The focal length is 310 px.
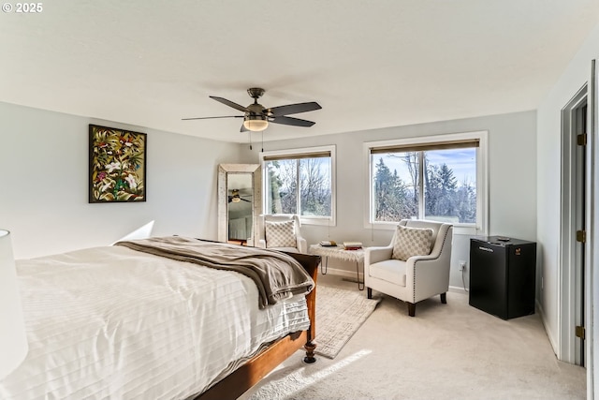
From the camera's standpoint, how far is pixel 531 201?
3637 mm

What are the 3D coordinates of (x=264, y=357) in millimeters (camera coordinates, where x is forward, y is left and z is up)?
(1938, 219, -981)

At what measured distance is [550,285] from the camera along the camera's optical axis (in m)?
2.86

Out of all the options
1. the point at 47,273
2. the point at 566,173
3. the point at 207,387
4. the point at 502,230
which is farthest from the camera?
the point at 502,230

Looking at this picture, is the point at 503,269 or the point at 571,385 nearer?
the point at 571,385

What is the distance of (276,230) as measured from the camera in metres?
4.91

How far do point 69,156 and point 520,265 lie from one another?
5.21m

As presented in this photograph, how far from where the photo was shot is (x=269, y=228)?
16.3 ft

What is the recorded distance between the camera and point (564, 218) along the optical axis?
2438 millimetres

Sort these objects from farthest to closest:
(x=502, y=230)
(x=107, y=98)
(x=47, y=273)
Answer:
(x=502, y=230), (x=107, y=98), (x=47, y=273)

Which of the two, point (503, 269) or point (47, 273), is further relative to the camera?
point (503, 269)

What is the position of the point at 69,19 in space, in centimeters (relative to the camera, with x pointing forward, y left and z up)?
(172, 128, 100)

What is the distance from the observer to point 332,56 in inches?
86.4

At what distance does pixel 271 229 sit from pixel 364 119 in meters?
2.17

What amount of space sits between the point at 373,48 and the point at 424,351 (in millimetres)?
2402

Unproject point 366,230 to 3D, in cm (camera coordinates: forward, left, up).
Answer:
(477, -103, -47)

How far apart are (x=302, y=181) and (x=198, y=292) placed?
395 centimetres

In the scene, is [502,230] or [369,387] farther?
[502,230]

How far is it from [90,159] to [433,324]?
4.41 meters

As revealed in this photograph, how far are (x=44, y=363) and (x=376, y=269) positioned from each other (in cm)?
323

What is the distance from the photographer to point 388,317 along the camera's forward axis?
3338 millimetres

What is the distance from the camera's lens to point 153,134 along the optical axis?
4.62 m

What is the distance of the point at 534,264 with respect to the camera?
332cm
